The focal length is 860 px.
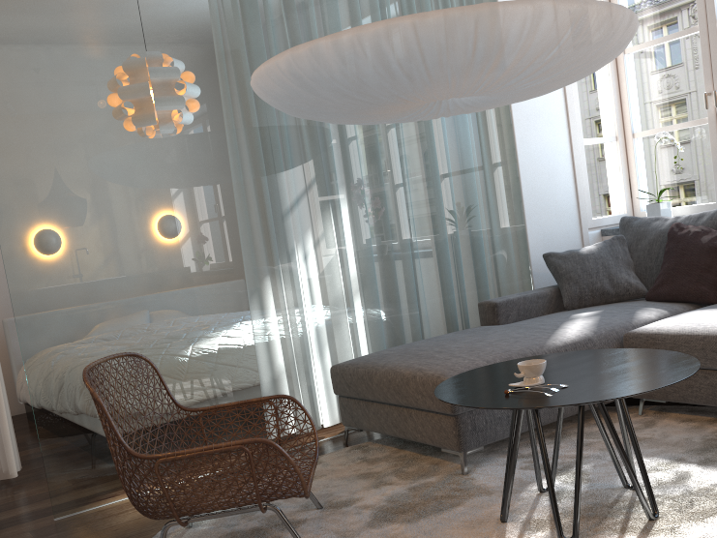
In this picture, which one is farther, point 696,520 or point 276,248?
point 276,248

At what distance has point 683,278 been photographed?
4.23 m

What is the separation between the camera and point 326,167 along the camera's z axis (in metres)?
4.39

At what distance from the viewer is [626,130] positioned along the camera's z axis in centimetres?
552

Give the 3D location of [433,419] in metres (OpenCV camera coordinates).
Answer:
(0.31, 0.62, 3.46)

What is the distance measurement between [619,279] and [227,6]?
243 cm

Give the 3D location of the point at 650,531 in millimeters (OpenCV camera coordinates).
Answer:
(877, 788, 2484)

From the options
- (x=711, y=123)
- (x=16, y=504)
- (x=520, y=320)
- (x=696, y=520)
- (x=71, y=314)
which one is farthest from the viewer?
(x=711, y=123)

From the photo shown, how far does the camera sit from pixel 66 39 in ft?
12.4

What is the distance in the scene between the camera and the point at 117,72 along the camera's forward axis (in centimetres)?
387

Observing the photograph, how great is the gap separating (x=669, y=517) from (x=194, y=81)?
279 cm

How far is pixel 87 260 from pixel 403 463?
5.30 ft

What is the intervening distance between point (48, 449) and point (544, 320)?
239 cm

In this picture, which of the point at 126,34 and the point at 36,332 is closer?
the point at 36,332

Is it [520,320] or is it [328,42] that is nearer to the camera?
[328,42]

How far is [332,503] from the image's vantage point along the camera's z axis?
128 inches

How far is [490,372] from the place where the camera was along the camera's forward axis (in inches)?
117

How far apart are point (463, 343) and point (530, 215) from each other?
147cm

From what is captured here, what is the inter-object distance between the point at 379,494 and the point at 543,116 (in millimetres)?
2822

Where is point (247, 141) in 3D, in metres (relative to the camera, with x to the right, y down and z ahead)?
(-0.53, -0.60, 4.17)

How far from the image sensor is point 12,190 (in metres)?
3.63

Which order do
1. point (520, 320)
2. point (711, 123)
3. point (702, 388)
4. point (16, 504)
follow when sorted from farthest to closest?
point (711, 123)
point (520, 320)
point (16, 504)
point (702, 388)

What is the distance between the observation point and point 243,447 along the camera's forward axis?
260 cm
